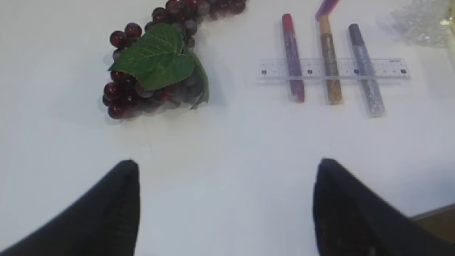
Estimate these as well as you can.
Operator: Moving forward 13 centimeters along where it's aimed, does the hand stay short of the ruler?
A. Yes
B. No
Robot: A
Operator: left/right distance from the fingertips to the ruler
A. left: 5.5 centimeters
B. right: 5.5 centimeters
Robot: B
